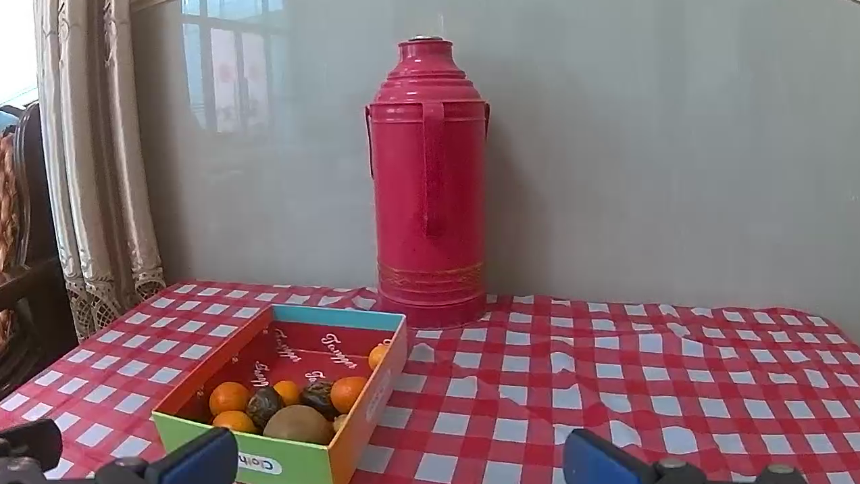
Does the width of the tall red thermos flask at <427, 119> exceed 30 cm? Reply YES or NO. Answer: NO
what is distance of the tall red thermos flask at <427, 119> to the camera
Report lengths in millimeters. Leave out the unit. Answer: 505
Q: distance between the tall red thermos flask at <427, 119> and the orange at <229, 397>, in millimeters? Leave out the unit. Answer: 345
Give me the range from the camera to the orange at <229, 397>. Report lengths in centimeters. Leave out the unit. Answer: 44
